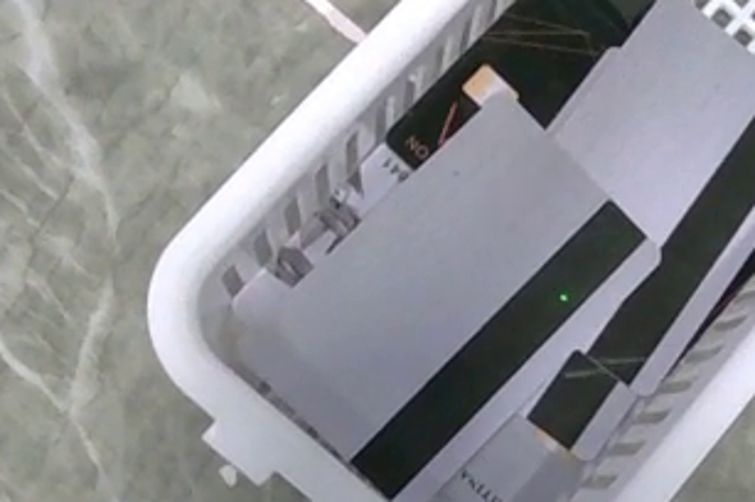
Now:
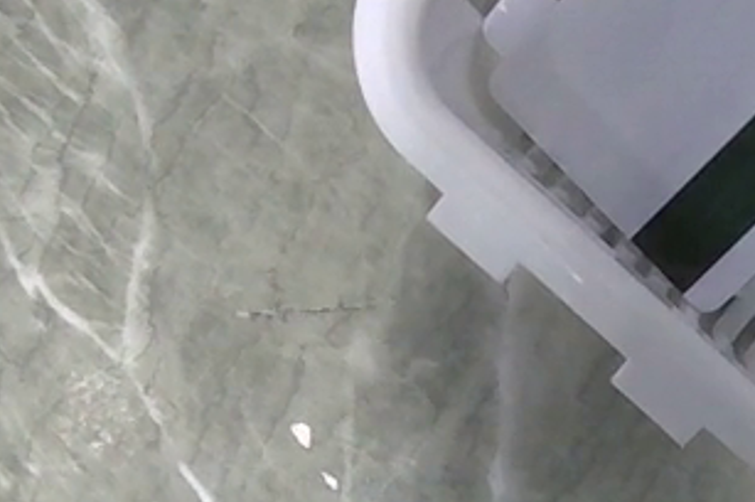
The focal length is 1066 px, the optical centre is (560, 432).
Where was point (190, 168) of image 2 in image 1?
[149, 256]
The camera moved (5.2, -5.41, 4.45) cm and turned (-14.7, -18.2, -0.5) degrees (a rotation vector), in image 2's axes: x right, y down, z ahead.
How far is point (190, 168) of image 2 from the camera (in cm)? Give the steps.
Same point in image 1: (149, 256)
Lens distortion: small
With the camera's turn undone = (149, 256) rotated by (14.7, 18.2, 0.5) degrees = (494, -25)
Shift in x = 494 - 190 = 304 px
Pixels from centre = 494 - 560 = -66 px
Depth = (focal length * move right - pixels from centre * move ahead) / shift = (1066 * 5.2 - (-66) * 4.45) / 304 = (5543.2 - (-293.7)) / 304 = 5836.9 / 304 = 19.2 cm
